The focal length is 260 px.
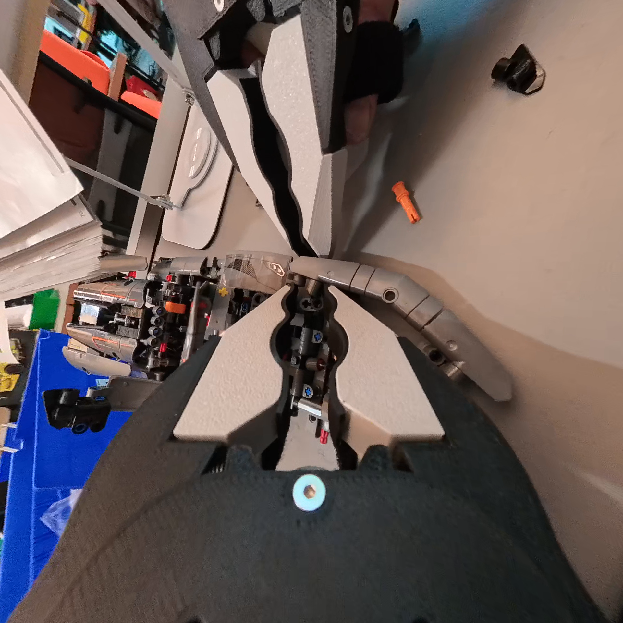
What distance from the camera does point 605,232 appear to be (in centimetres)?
9.5

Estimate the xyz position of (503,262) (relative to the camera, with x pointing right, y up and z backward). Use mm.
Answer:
(83, 22, -114)

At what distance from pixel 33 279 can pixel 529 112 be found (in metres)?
0.33

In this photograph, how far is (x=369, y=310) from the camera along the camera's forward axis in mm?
148

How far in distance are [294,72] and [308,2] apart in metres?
0.02

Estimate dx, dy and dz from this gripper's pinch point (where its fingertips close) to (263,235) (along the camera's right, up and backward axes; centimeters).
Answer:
(-4.2, 5.2, -7.9)

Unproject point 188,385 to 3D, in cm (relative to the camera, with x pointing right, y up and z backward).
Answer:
(-3.5, -2.1, -7.5)

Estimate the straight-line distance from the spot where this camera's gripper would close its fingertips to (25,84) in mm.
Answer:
267

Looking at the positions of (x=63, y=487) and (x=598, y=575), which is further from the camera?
(x=63, y=487)

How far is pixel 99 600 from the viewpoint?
0.04 meters

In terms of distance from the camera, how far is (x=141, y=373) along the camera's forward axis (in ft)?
0.64

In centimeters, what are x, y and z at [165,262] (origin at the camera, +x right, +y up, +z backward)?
(-12.8, 4.3, -22.8)

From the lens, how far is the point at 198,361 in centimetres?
8.3

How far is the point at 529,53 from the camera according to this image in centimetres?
11.5

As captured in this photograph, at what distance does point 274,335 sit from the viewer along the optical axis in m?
0.09

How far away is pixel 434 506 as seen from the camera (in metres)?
0.05

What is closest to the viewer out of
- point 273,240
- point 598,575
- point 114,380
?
point 598,575

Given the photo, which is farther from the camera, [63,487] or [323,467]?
[63,487]

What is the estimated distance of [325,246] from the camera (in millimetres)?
144

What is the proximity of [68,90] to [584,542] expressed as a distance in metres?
1.44

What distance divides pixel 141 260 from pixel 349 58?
215 millimetres

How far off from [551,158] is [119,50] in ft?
16.55

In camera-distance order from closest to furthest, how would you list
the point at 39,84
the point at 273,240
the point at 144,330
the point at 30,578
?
1. the point at 144,330
2. the point at 273,240
3. the point at 30,578
4. the point at 39,84

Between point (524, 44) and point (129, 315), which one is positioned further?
point (129, 315)

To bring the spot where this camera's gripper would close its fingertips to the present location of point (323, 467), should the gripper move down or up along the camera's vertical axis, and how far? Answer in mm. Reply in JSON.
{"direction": "down", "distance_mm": 110}

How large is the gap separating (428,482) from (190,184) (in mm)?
381

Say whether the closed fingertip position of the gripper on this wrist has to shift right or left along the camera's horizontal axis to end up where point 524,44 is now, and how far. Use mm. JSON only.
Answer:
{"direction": "right", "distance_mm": 97}
